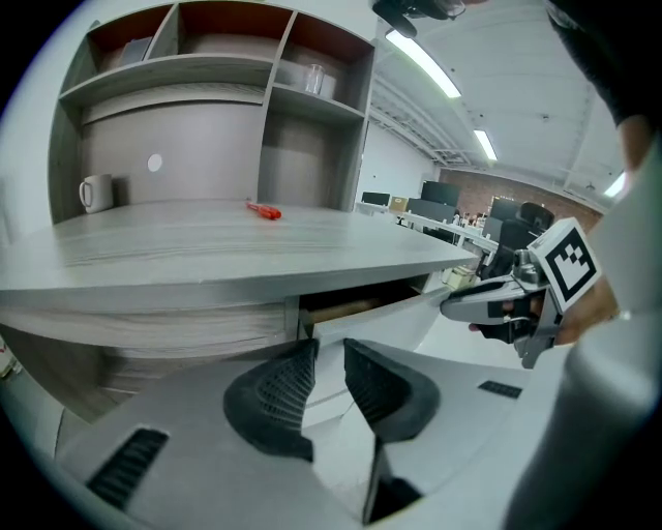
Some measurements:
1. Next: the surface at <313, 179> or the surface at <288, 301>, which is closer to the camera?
The surface at <288, 301>
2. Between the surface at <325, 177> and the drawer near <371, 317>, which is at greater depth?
The surface at <325, 177>
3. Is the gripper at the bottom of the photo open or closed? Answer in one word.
Open
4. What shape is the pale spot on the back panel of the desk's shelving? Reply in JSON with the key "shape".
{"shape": "round"}
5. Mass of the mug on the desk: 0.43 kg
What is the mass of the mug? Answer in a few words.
0.43 kg
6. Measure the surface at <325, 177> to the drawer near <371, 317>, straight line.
Roughly 0.484m
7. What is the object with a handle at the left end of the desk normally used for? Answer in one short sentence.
It is normally used for drinking hot drinks such as coffee or tea.
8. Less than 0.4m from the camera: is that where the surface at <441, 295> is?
Yes
